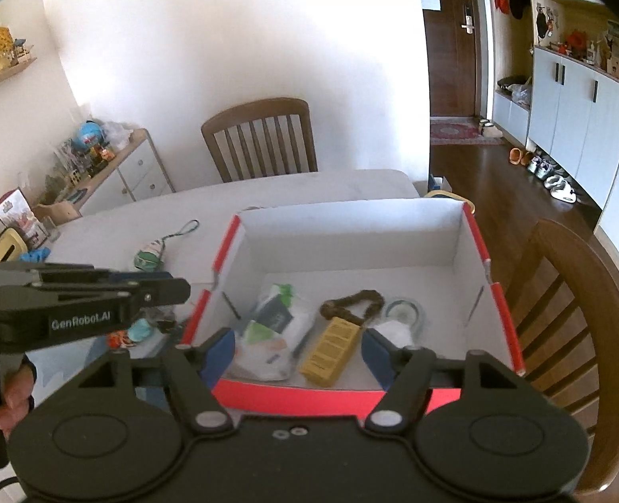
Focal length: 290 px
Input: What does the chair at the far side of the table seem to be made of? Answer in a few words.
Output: Brown wood
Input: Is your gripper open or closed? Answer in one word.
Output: Open
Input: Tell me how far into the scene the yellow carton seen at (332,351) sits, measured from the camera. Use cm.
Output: Estimated at 29.2 centimeters.
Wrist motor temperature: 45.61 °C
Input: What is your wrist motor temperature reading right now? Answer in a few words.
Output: 45.61 °C
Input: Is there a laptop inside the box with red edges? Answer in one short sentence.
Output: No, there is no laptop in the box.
